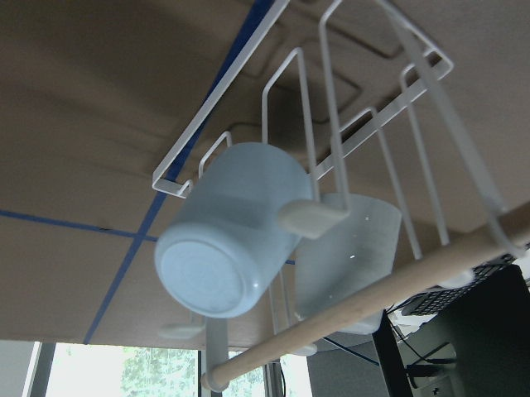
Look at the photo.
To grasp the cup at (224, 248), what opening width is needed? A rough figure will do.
~61 mm
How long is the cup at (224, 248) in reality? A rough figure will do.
~98 mm
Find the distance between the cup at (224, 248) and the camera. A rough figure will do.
~175 mm
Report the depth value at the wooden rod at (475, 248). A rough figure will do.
~146 mm
